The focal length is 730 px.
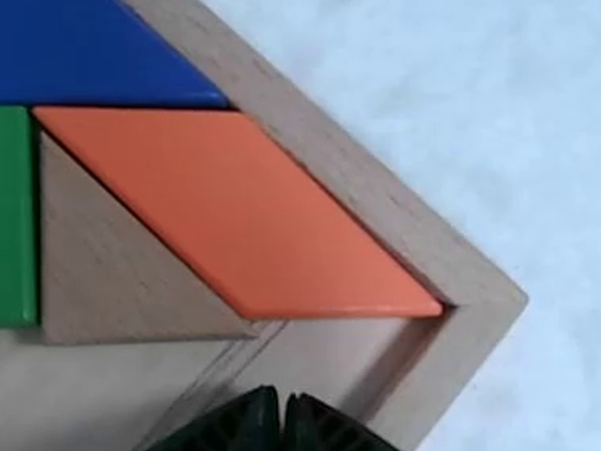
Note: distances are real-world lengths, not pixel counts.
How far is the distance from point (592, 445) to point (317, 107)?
0.253 ft

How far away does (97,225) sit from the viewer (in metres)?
0.116

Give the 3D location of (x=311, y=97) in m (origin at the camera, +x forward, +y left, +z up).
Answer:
(0.131, -0.002, 0.022)

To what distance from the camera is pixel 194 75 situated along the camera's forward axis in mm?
121

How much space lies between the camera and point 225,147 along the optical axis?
0.393 feet

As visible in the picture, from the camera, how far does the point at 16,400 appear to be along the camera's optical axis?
0.376 ft

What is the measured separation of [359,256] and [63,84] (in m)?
0.054

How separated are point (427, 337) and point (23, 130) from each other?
2.89 inches

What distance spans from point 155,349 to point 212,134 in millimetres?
36

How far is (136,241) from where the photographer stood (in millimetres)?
117

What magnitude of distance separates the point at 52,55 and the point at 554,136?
3.48 inches

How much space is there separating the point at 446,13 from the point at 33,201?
80 mm

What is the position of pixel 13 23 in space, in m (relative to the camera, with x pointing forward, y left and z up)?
(0.118, 0.045, 0.031)

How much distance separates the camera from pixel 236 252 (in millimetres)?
117

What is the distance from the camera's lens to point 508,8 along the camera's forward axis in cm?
13.9

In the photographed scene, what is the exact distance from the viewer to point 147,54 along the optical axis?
0.120 metres

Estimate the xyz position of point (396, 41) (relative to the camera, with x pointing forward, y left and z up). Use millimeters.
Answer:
(135, -17, 33)

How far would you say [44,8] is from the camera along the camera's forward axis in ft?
0.392
